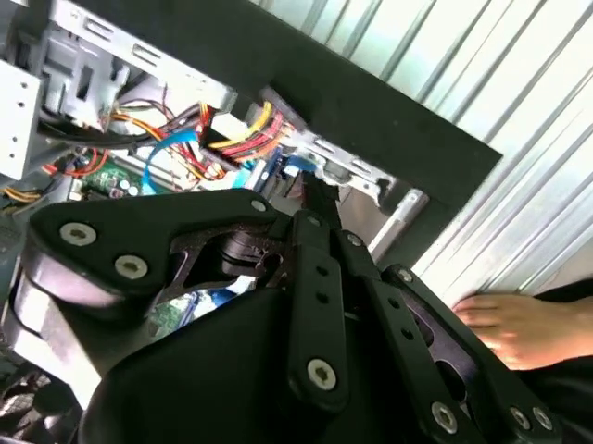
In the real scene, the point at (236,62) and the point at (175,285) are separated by 10.8 cm, point to point.
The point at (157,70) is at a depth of 17.2 cm.
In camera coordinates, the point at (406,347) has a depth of 8.1 cm.
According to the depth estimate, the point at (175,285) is 9.9 cm from the camera.
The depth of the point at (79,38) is 25.9 cm.
